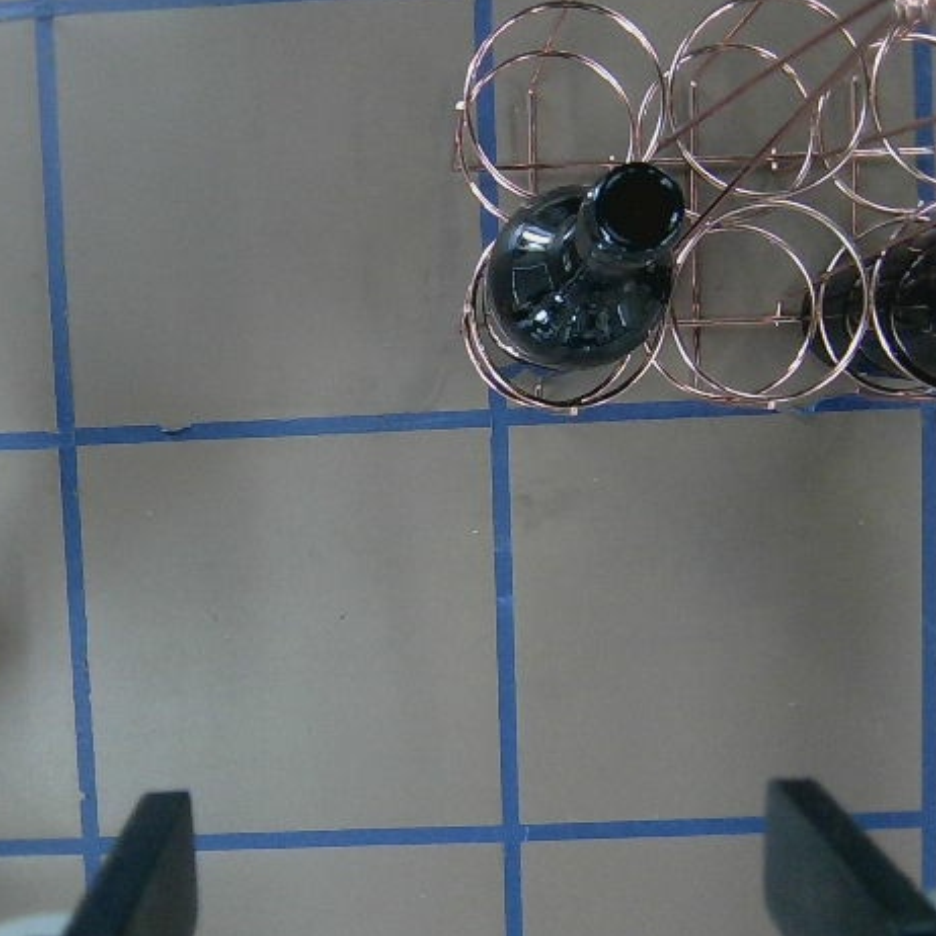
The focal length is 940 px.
The bottle at (582,258) sits 189 mm from the gripper's fingertips.
